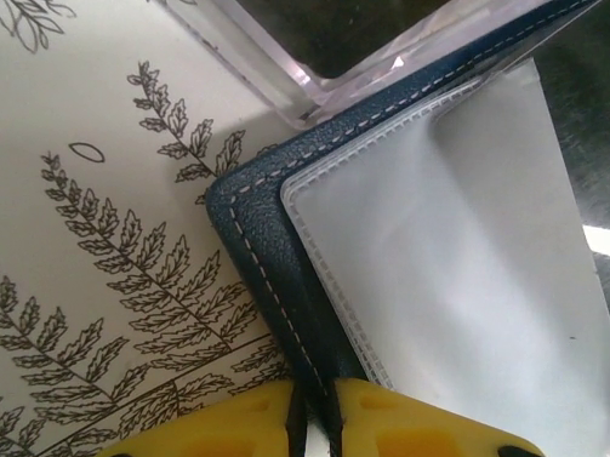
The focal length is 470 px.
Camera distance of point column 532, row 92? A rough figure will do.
9 cm
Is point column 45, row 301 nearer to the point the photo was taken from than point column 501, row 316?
yes
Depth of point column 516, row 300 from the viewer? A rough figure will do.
10 cm
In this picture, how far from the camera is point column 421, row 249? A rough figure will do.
9 cm
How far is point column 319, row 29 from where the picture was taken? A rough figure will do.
8 cm
